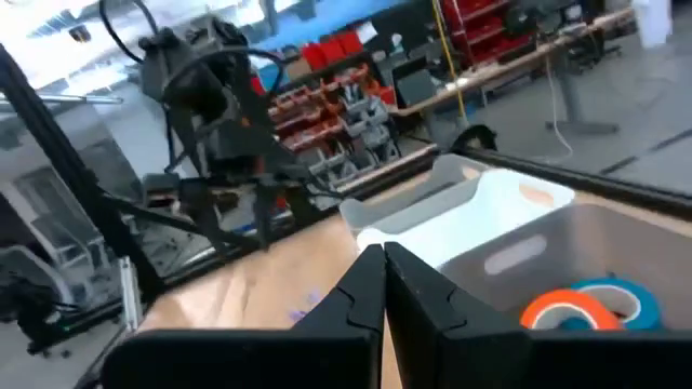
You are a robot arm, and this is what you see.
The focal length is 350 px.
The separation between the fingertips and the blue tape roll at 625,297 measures 0.245 metres.
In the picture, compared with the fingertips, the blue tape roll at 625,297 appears lower.
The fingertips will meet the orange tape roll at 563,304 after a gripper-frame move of 0.139 metres right, 0.098 metres down and 0.101 metres forward.
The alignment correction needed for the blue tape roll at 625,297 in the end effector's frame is 0.192 metres right and 0.102 metres down.
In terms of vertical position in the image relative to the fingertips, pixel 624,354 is further down.
